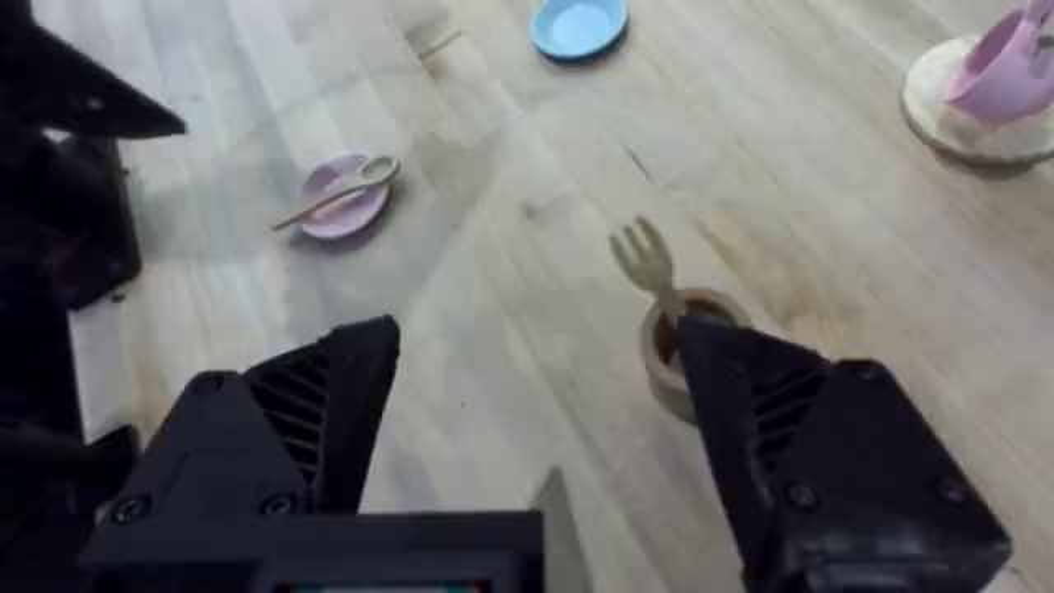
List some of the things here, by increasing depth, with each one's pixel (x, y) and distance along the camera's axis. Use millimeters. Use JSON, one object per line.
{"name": "pink cup", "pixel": [1007, 76], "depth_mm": 300}
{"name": "wooden spoon", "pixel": [379, 170], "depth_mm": 462}
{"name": "pink plate", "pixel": [351, 214], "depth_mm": 462}

